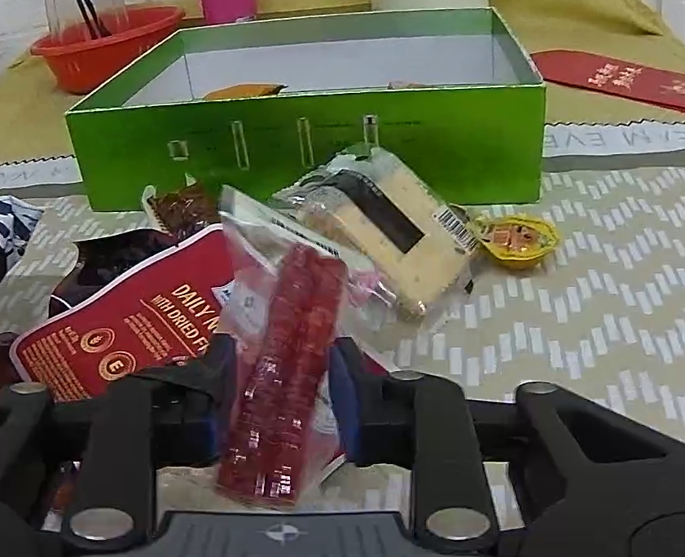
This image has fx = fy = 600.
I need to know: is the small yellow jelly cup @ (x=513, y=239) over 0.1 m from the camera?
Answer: yep
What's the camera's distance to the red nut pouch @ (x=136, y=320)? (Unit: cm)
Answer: 24.1 cm
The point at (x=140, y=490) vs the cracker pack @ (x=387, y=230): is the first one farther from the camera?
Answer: nope
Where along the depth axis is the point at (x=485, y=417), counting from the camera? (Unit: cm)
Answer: 9.1 cm
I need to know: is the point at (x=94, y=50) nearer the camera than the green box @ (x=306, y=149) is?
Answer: nope
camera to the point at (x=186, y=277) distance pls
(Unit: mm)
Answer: 260 mm
